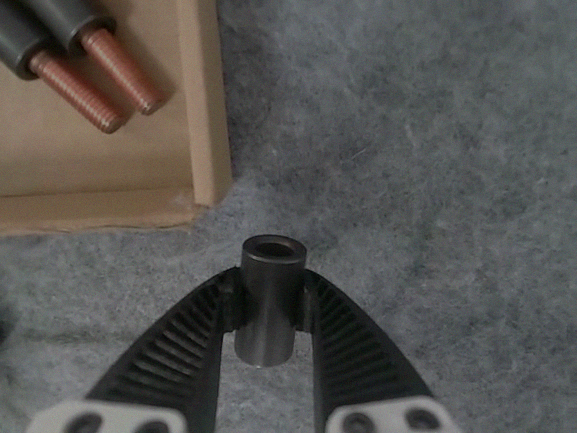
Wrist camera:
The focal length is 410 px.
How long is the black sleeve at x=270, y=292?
4.0 cm

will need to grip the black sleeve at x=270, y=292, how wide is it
1.8 cm

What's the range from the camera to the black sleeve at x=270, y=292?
11.6 cm

